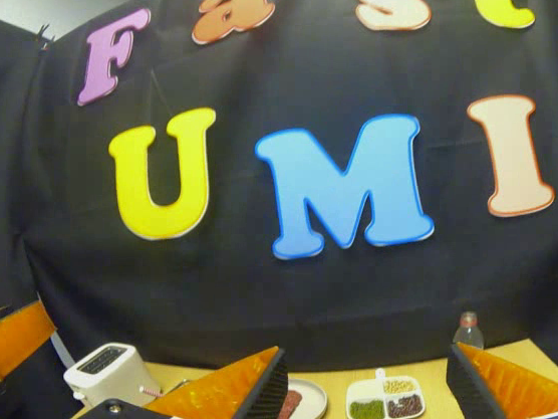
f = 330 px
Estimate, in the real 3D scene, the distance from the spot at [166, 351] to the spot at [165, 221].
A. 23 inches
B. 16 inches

B

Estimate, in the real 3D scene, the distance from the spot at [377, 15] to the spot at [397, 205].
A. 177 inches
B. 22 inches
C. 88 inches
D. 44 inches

B

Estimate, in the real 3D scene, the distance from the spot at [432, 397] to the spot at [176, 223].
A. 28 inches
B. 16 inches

A

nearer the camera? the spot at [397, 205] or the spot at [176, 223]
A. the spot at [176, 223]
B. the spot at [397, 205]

B

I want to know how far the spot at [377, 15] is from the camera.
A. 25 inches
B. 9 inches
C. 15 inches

A

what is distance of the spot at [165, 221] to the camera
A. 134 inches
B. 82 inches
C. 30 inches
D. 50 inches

C

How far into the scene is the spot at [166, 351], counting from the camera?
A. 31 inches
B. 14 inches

A

